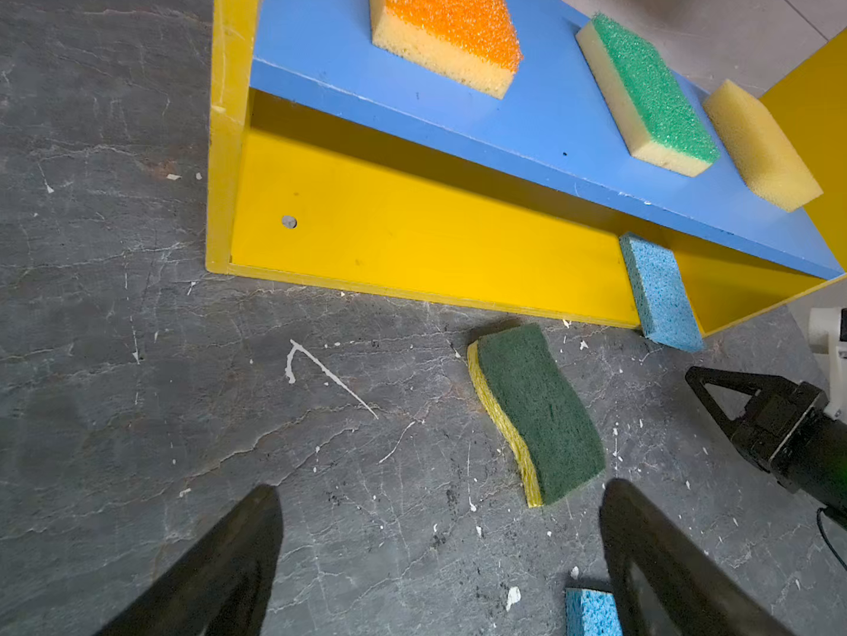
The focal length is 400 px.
forward gripper travel left to the base sponge (cm)	31.1
fingertip-to-base sponge lateral offset (cm; use signs: + is right)	23.2
